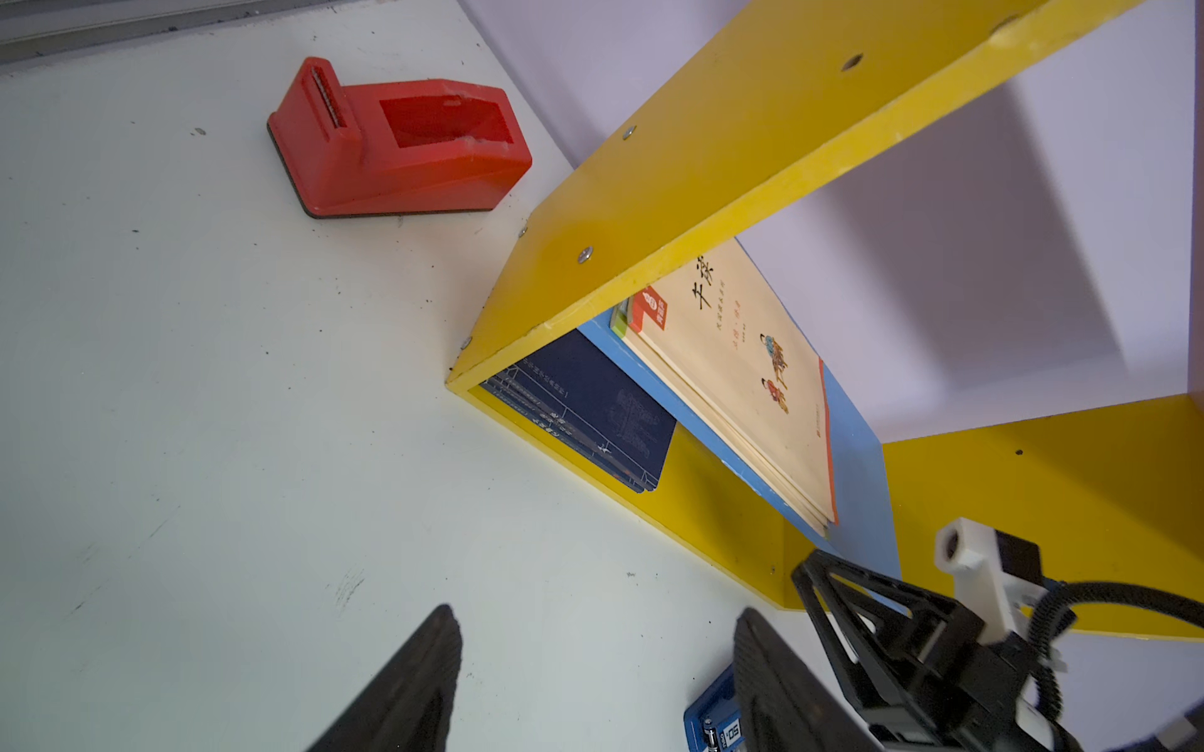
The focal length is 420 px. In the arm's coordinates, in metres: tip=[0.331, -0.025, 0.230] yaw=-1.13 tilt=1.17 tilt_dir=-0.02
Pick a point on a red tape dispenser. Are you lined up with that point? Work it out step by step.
Red tape dispenser: pixel (399, 155)
Spot straight below the gripper: (308, 628)
Error right in the image ≈ -0.043 m (as if seen from straight overhead; perspective puts the point's pixel right of the landing spot)
Error up in the image ≈ 0.245 m
Image right, in the arm's axes = (cos(yaw), sin(yaw)) = (cos(-1.13), sin(-1.13)) = (0.427, -0.904)
Image up, in the arm's axes = (-sin(yaw), cos(yaw)) = (0.904, 0.427)
Move = error right * image right + error up * image up = -0.043 * (0.427, -0.904) + 0.245 * (0.904, 0.427) = (0.203, 0.143) m
Target = tip + move = (0.331, -0.025) + (0.203, 0.143) = (0.534, 0.118) m
Length of the move = sqrt(0.203^2 + 0.143^2) = 0.248 m
Lined up (within 0.02 m)? 0.248 >= 0.02, so no
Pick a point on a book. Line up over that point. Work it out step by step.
Book: pixel (566, 387)
Spot straight below the gripper: (308, 628)
Error right in the image ≈ 0.123 m
Error up in the image ≈ 0.161 m
Image right, in the arm's axes = (cos(yaw), sin(yaw)) = (cos(-1.13), sin(-1.13)) = (0.427, -0.904)
Image up, in the arm's axes = (-sin(yaw), cos(yaw)) = (0.904, 0.427)
Move = error right * image right + error up * image up = 0.123 * (0.427, -0.904) + 0.161 * (0.904, 0.427) = (0.198, -0.042) m
Target = tip + move = (0.331, -0.025) + (0.198, -0.042) = (0.529, -0.067) m
Length of the move = sqrt(0.198^2 + (-0.042)^2) = 0.202 m
Lined up before moving (within 0.02 m)? 0.202 >= 0.02, so no
